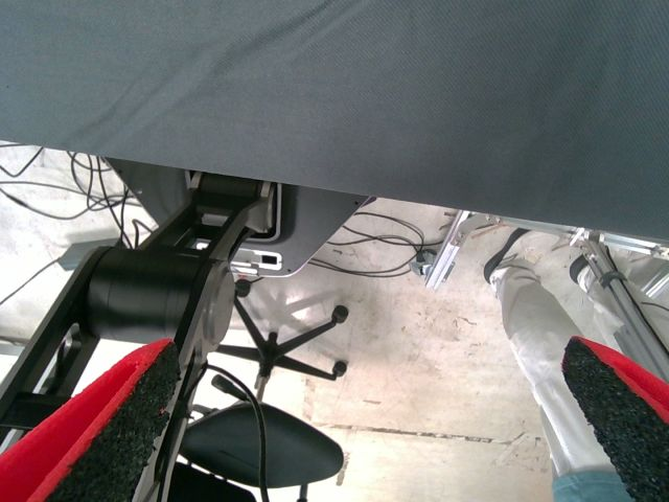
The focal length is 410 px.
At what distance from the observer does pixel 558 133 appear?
0.181m

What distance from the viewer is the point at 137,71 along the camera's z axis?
17.4 cm

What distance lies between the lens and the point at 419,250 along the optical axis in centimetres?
139.7

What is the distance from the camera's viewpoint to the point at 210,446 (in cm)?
130.3

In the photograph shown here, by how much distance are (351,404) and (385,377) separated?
32.1cm

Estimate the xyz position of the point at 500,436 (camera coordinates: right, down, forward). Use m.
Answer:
(0.951, 1.041, 2.338)

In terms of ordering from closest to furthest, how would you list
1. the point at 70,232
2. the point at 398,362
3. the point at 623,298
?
the point at 623,298
the point at 70,232
the point at 398,362

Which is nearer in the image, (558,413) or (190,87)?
(190,87)

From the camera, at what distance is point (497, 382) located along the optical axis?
6.435 feet

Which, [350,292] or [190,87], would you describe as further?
[350,292]

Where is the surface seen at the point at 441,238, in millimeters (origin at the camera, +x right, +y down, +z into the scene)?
(358, -68, 1391)

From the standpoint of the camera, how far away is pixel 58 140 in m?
0.198

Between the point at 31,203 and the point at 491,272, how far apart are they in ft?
5.305

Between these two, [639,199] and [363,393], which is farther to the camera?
[363,393]

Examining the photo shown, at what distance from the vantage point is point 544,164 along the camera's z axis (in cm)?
19.2

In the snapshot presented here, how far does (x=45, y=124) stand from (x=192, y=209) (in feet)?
2.017

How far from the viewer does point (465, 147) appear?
18.9 centimetres

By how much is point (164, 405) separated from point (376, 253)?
138.1cm

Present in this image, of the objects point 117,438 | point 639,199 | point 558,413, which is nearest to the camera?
point 117,438

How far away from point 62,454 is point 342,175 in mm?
164

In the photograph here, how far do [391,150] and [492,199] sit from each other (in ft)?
0.196

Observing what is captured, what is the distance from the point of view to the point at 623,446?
78mm

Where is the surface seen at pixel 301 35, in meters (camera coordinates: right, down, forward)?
(-0.015, -0.090, 0.162)
